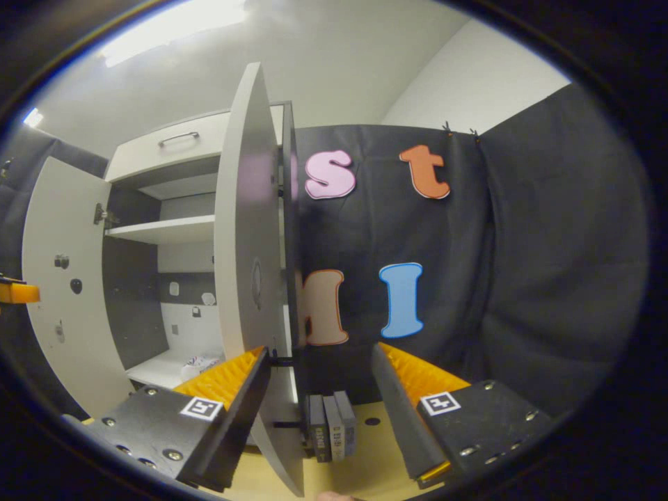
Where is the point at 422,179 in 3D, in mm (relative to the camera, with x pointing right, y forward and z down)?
(355, 812, -320)

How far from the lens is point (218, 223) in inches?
4.98

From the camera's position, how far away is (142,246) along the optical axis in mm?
533

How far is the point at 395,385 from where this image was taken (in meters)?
0.088

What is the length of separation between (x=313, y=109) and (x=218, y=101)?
3.272 ft

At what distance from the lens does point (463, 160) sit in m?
0.845

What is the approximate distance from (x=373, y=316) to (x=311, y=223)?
420mm

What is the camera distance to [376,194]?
78.0 centimetres

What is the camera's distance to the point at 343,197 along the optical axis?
0.772 m

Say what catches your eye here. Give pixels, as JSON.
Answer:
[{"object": "wooden floor", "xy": [369, 470]}]

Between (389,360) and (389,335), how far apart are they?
0.692 metres

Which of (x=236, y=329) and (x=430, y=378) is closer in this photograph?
(x=430, y=378)

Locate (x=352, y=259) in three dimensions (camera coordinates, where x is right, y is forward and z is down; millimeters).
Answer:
(62, 747, 33)

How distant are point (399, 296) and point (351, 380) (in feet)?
1.314

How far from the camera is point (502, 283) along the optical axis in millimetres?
752

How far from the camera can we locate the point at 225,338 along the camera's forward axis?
4.71 inches

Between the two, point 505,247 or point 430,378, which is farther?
point 505,247

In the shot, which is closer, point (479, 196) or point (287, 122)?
point (287, 122)
